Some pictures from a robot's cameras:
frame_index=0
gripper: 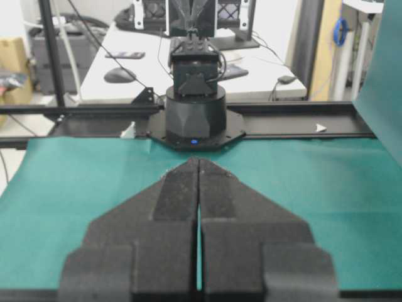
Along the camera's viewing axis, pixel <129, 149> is 79.0 cm out.
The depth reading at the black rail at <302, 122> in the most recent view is 89.5 cm.
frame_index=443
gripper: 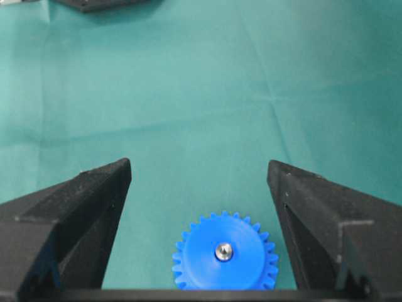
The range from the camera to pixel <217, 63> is 45.4 cm.
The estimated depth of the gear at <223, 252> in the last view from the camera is 29.1 cm.
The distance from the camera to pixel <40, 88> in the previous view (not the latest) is 334.8 cm.
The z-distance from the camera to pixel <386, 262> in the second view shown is 8.0 cm.
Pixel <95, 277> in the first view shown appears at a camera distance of 7.9 cm.
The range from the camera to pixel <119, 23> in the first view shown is 168.4 cm.
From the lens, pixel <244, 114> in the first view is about 93.6 cm away.
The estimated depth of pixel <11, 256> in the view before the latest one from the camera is 53.8 cm.
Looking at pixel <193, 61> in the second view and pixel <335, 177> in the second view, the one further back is pixel <193, 61> in the second view.
